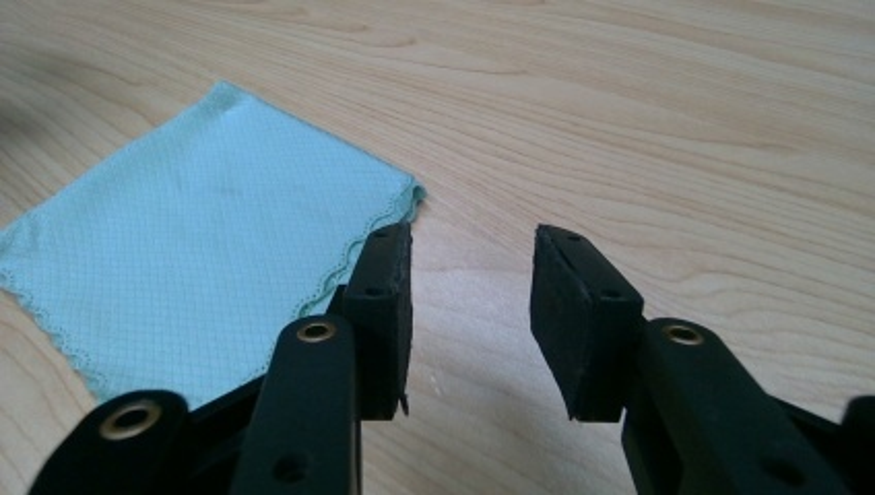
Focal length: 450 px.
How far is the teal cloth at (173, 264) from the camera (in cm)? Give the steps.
True size: about 12.8 cm
Opposite edges: (68, 356), (325, 134)
Size in pixels = sqrt((325 - 68)^2 + (356 - 134)^2) = 340 px
Depth = focal length * true size / size in pixels = 450 * 12.8 / 340 = 16.9 cm
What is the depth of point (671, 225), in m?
0.159
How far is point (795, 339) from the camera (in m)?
0.132
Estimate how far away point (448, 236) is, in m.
0.166
